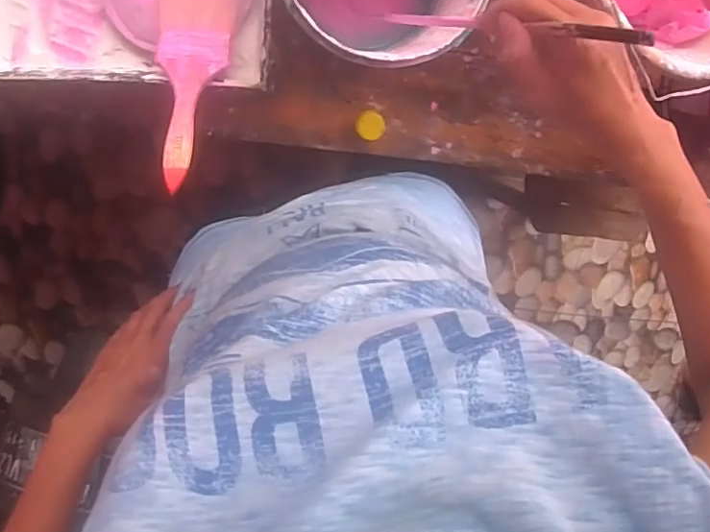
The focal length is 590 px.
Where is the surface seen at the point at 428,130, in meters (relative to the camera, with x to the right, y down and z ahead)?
(0.079, -0.140, 0.604)

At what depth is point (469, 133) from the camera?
0.613 meters

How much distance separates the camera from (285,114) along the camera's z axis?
0.577m

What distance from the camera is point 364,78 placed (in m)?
0.573

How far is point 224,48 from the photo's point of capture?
1.586ft

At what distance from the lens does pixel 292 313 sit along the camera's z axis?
33.8 centimetres

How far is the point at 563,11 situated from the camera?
299mm

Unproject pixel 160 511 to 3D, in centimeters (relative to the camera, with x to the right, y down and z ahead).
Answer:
(-7.4, 10.1, 21.3)

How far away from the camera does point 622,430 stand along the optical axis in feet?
0.679

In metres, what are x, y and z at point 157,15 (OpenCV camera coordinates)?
(-0.180, -0.229, 0.488)

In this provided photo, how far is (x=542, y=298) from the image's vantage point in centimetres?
155.7

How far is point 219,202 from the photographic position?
1.401m
